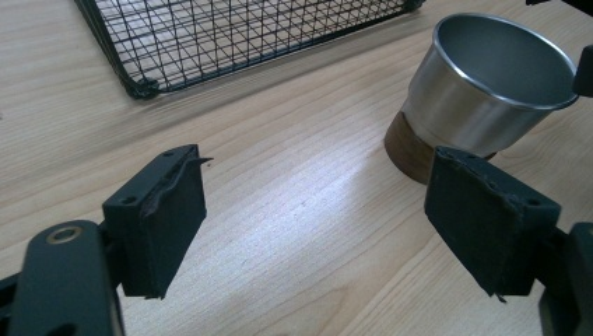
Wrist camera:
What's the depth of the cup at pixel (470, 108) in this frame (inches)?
6.0 inches

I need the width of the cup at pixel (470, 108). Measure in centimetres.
7.1 centimetres

